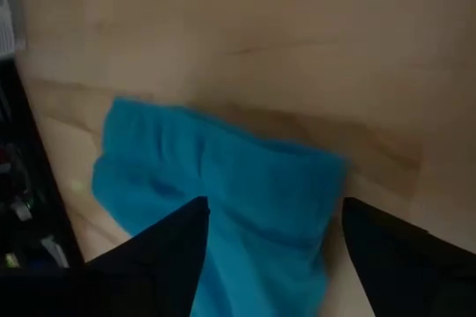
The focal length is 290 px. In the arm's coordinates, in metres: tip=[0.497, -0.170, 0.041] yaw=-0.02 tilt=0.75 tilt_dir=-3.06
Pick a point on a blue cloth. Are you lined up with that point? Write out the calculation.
Blue cloth: pixel (236, 202)
Spot straight below the gripper: (306, 195)
Offset right in the image ≈ -0.033 m
Offset up in the image ≈ -0.014 m
Image right, in the arm's axes = (cos(yaw), sin(yaw)) = (cos(-0.02), sin(-0.02)) = (1.000, -0.020)
Image up, in the arm's axes = (-sin(yaw), cos(yaw)) = (0.020, 1.000)
Move = offset right × image right + offset up × image up = -0.033 × (1.000, -0.020) + (-0.014) × (0.020, 1.000) = (-0.033, -0.013) m
Target = tip + move = (0.497, -0.170) + (-0.033, -0.013) = (0.464, -0.183) m
Distance to move = √((-0.033)² + (-0.013)²) = 0.035 m
Lined up (within 0.02 m)? 0.035 ≥ 0.02, so no
